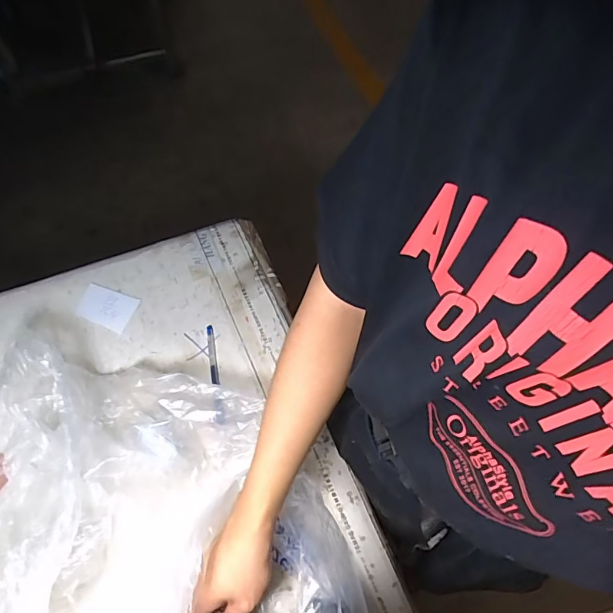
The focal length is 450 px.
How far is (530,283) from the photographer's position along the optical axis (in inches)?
8.79

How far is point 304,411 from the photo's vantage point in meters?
0.413

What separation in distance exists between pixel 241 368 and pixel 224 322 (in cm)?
7.6

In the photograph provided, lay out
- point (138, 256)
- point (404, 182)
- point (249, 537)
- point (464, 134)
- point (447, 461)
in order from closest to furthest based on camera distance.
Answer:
point (464, 134) < point (404, 182) < point (447, 461) < point (249, 537) < point (138, 256)

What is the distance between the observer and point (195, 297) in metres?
0.668

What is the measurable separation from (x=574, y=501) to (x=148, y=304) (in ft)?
1.885

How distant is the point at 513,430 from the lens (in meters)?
0.274

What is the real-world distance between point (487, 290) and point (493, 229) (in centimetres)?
3.4

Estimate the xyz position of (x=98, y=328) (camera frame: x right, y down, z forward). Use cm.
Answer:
(-30.1, 3.1, 64.8)

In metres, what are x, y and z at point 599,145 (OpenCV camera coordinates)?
(0.124, -0.068, 0.189)

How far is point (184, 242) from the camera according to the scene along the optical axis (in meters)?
0.706

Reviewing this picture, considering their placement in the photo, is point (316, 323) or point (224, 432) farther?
point (224, 432)

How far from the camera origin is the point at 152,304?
2.169 ft

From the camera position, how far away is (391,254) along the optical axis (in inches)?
12.34

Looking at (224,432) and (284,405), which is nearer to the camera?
(284,405)

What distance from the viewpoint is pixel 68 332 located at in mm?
640

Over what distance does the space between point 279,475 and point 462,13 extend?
0.384 meters

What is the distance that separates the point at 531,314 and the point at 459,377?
0.207 feet

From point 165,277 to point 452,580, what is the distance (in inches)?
21.17

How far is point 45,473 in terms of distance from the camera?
19.30 inches

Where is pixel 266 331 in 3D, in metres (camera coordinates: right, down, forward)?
(-0.056, 0.036, 0.636)

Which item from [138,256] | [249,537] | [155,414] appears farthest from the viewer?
[138,256]

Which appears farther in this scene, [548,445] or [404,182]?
[404,182]
